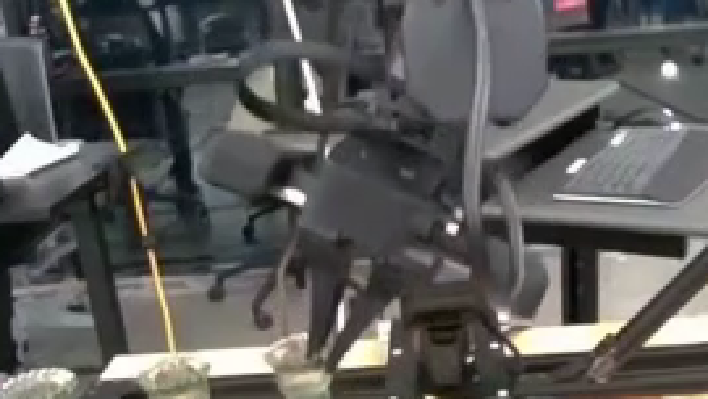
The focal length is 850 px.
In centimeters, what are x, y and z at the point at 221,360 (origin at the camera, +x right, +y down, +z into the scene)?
(-14.5, 18.0, 94.5)

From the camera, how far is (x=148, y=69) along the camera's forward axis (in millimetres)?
3404

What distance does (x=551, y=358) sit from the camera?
86.6 centimetres

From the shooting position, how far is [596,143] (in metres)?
1.378

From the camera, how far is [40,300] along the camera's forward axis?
324.1cm

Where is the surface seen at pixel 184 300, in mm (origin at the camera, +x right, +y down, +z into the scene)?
(-614, 377, 3174)

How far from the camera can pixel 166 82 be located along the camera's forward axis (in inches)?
133.75

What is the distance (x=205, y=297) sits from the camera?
3.184m

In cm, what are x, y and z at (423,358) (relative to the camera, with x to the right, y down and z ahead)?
(6.4, 14.5, 76.3)

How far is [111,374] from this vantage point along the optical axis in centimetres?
97.6

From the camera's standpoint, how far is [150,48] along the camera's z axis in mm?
3396

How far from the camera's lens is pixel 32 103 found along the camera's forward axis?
2.301m
